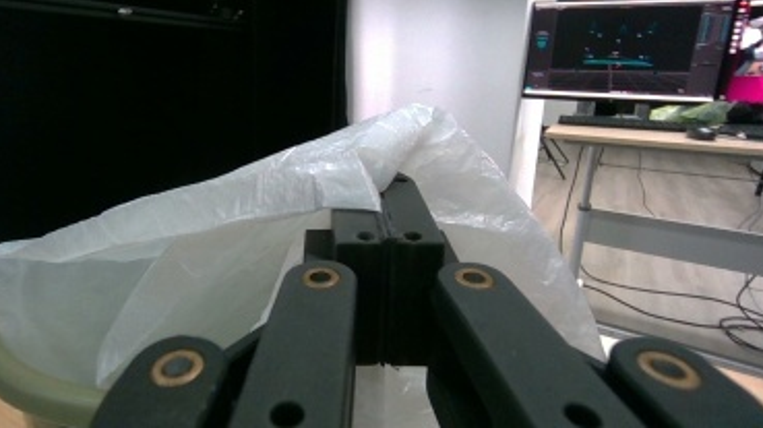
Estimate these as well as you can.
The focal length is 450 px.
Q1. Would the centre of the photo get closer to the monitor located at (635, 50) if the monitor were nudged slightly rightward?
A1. No

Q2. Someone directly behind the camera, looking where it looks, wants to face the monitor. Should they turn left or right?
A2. Right

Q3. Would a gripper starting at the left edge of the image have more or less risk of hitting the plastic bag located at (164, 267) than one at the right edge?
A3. More

